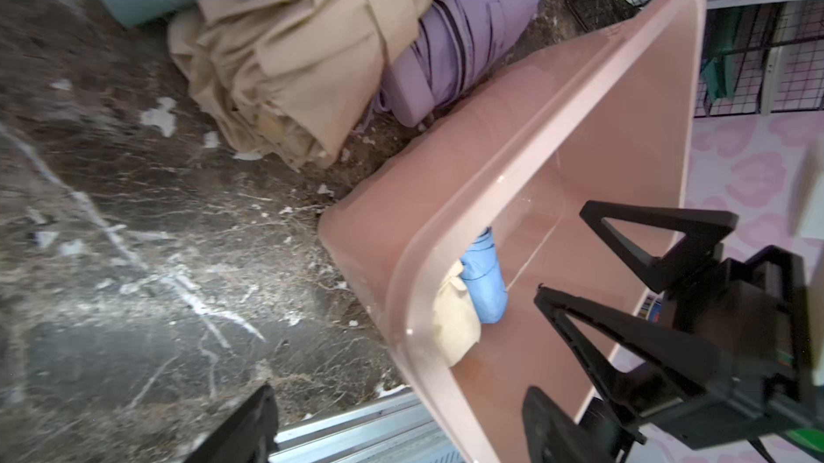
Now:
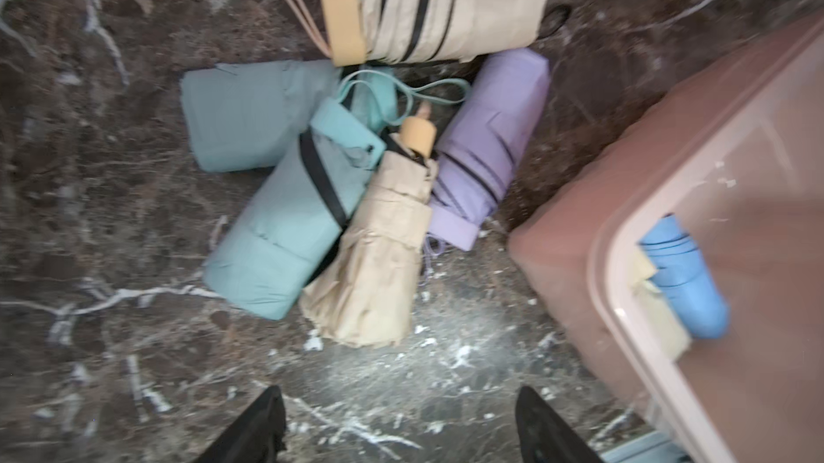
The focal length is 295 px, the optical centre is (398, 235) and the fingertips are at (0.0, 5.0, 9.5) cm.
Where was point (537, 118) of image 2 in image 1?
[519, 32]
